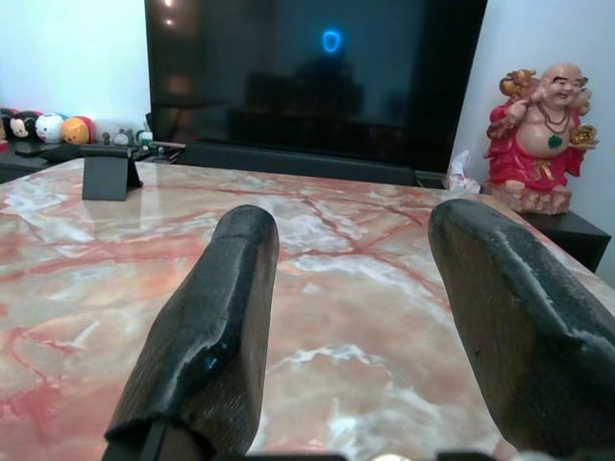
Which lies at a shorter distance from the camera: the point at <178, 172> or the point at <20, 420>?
the point at <20, 420>
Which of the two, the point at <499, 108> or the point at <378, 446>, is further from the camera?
the point at <499, 108>
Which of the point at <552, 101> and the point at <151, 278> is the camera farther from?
the point at <552, 101>
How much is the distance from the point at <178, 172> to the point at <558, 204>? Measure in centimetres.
116.7 centimetres
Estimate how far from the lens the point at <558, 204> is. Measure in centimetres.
123.0 centimetres
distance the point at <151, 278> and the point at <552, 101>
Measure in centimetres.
127.0 centimetres
